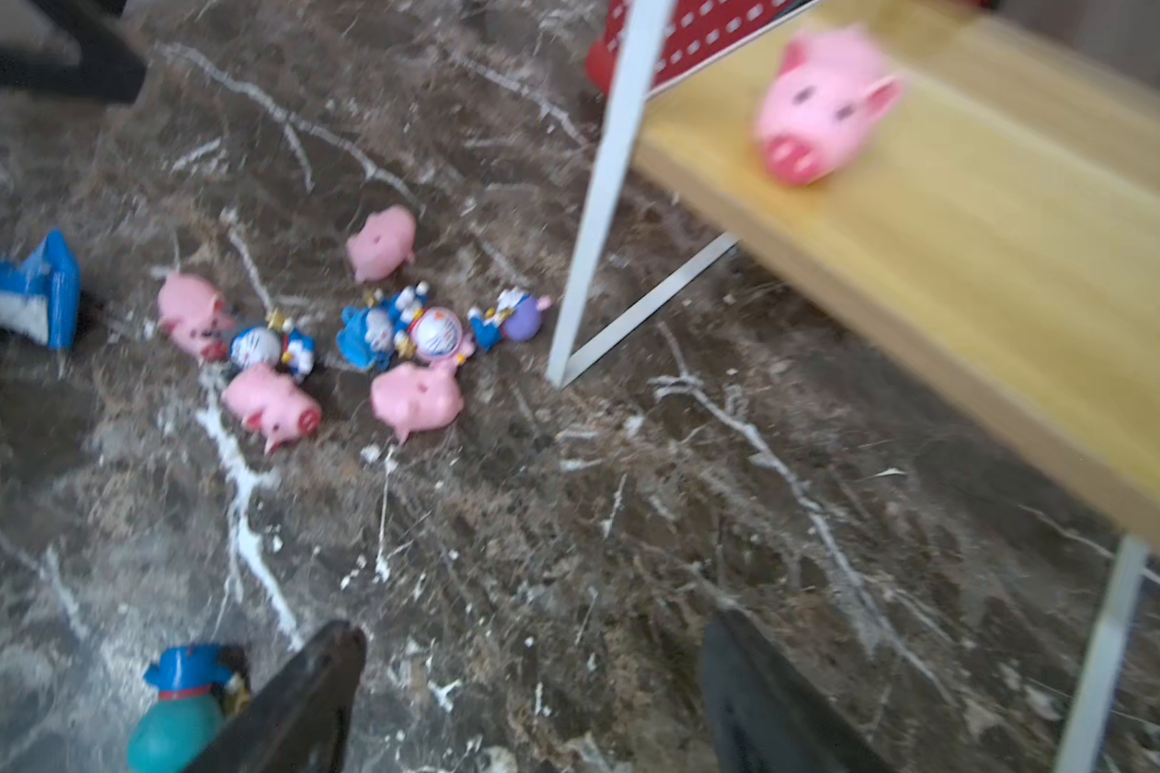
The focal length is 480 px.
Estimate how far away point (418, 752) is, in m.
0.198
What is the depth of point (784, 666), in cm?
7.8
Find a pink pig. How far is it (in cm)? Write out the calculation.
Position in the image: (835, 91)
Opposite edges: (770, 172), (868, 36)
Span in the image = √((868 − 770)² + (172 − 36)²) = 168 px
Physical span ≈ 4.6 cm
Distance from the camera = focal length × physical span / span in the image = 480 × 4.6 / 168 = 13.1 cm
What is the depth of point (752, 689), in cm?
7.5
